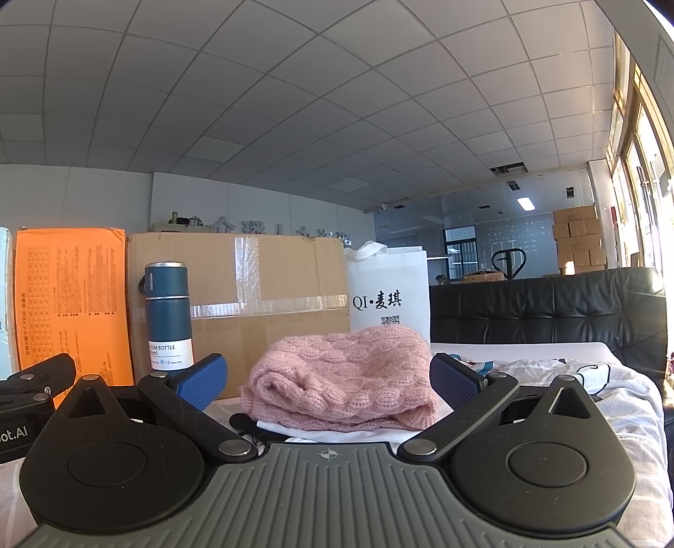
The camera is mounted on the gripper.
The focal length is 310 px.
Which lies at the greater depth: the point at x=183, y=179 or the point at x=264, y=76? -> The point at x=183, y=179.
What's the distance from my viewpoint to the point at x=271, y=41? Give it in m. -> 1.68 meters.
I'd like the distance from the camera to the point at x=290, y=461. Give it in m. -> 0.05 meters.
How far is it from the point at x=490, y=403 over to the point at x=454, y=102? Give it in m. -> 3.16 meters.
How far does the point at x=236, y=60 lie from the point of view of this shot? Give it in m. -> 1.83 meters.
So is the point at x=490, y=403 further from the camera than 0.049 meters, would you say? -> Yes.
Compute the depth of the point at x=454, y=102 in camera coordinates. Give it in m. -> 2.46 meters.
how far between the point at x=264, y=76 and the point at x=271, y=41
Give it in m. -> 0.42 meters.
